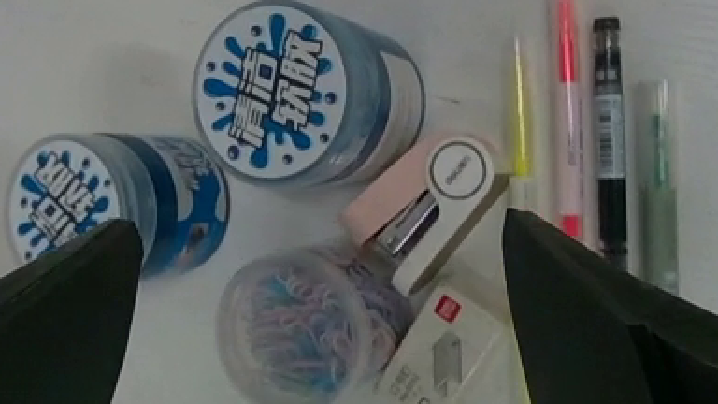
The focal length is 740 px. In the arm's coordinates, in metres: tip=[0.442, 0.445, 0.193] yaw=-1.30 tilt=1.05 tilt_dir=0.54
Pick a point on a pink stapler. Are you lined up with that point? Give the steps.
Pink stapler: pixel (423, 206)
Spot straight below the gripper: (498, 226)
Error right in the picture ≈ -0.023 m
Error up in the picture ≈ 0.008 m
Picture right, in the arm's axes = (cos(yaw), sin(yaw)) = (cos(-1.30), sin(-1.30)) = (0.267, -0.964)
Picture up, in the arm's axes = (-sin(yaw), cos(yaw)) = (0.964, 0.267)
Move = error right · picture right + error up · picture up = -0.023 · (0.267, -0.964) + 0.008 · (0.964, 0.267) = (0.002, 0.024) m
Goal = tip + move = (0.442, 0.445) + (0.002, 0.024) = (0.444, 0.469) m
Distance to move = √(0.002² + 0.024²) = 0.024 m
Lined up (within 0.02 m)? 0.024 ≥ 0.02, so no
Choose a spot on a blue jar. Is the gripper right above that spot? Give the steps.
Blue jar: pixel (307, 98)
Spot straight below the gripper: (498, 226)
Error right in the picture ≈ -0.045 m
Error up in the picture ≈ 0.044 m
Picture right, in the arm's axes = (cos(yaw), sin(yaw)) = (cos(-1.30), sin(-1.30)) = (0.267, -0.964)
Picture up, in the arm's axes = (-sin(yaw), cos(yaw)) = (0.964, 0.267)
Move = error right · picture right + error up · picture up = -0.045 · (0.267, -0.964) + 0.044 · (0.964, 0.267) = (0.030, 0.055) m
Goal = tip + move = (0.442, 0.445) + (0.030, 0.055) = (0.472, 0.500) m
Distance to move = √(0.030² + 0.055²) = 0.063 m
Lined up (within 0.02 m)? 0.063 ≥ 0.02, so no
